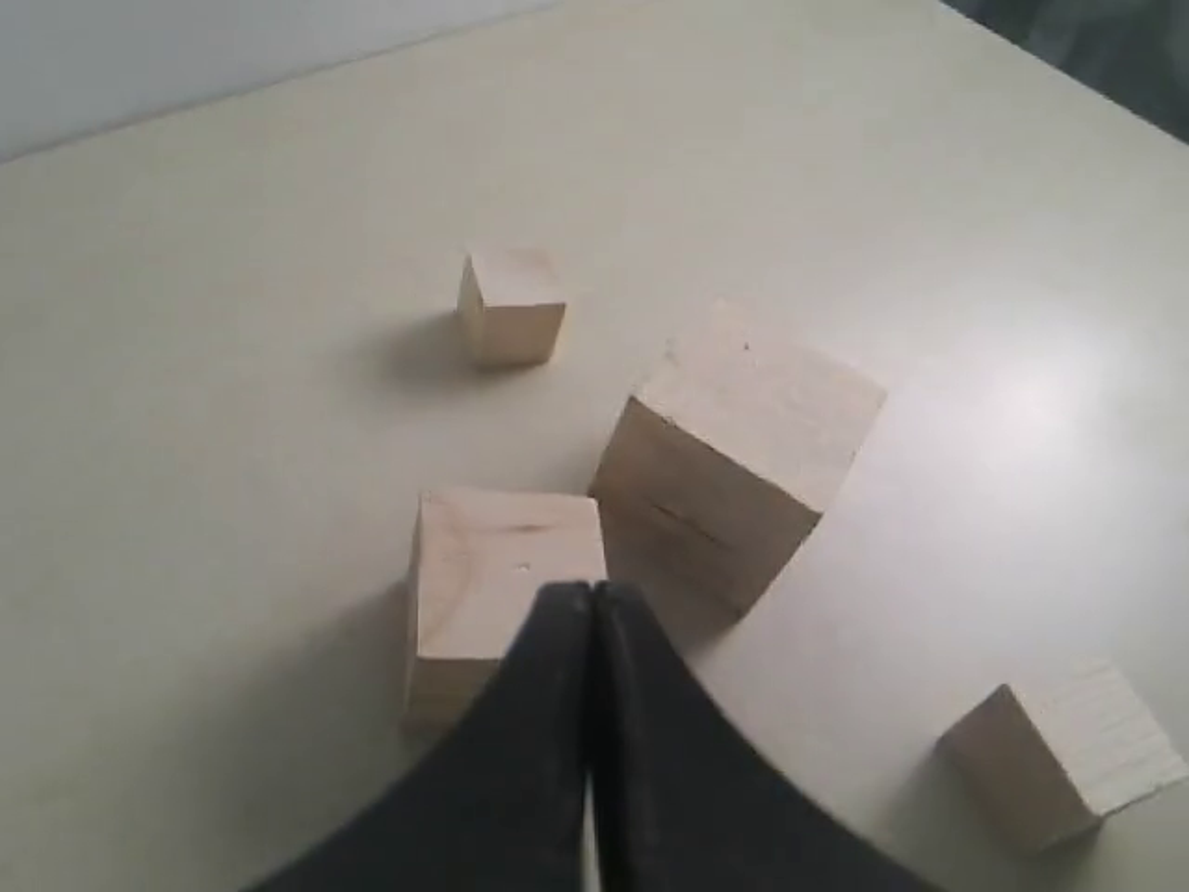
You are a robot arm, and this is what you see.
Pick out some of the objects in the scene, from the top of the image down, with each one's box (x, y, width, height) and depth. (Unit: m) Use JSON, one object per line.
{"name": "wooden block", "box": [459, 249, 108, 119], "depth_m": 0.400}
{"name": "wooden block", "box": [591, 303, 293, 310], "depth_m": 0.328}
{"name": "wooden block", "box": [405, 489, 201, 236], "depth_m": 0.296}
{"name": "wooden block", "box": [940, 663, 249, 190], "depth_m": 0.312}

